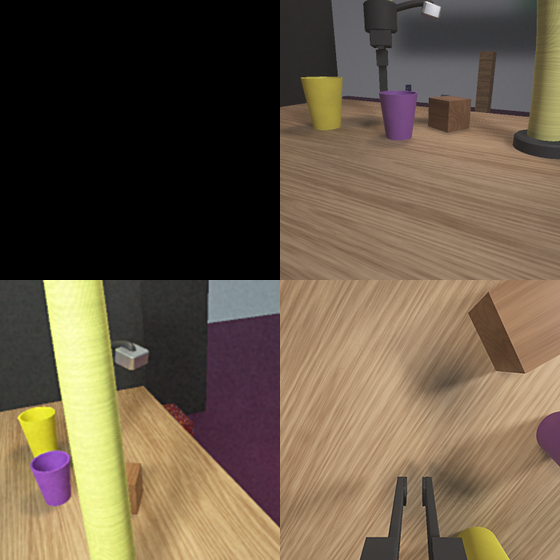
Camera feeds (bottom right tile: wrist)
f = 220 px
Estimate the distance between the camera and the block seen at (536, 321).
14.5 centimeters
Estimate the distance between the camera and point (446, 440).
22.9 centimeters
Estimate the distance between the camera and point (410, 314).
19.8 centimeters
